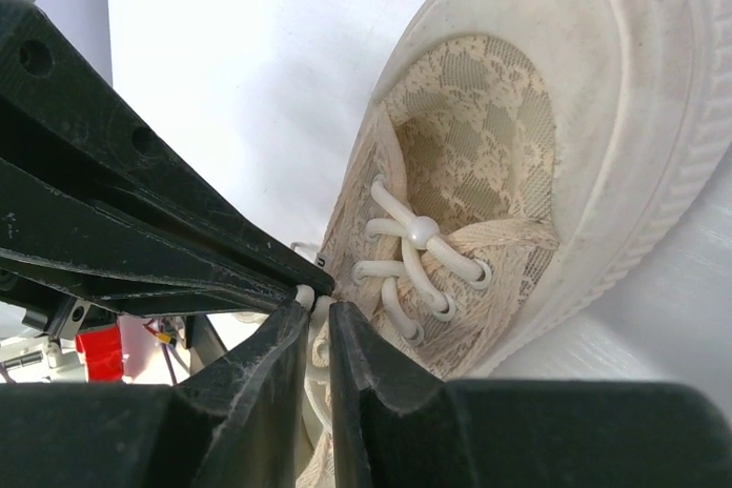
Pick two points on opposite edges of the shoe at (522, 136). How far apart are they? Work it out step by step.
True size ≈ 8.9 cm
Opposite edges: (394, 51), (665, 231)
Size in pixels = √((665 - 394)² + (231 - 51)²) = 325 px
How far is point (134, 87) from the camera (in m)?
0.563
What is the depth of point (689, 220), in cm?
12.4
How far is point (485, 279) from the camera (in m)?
0.124
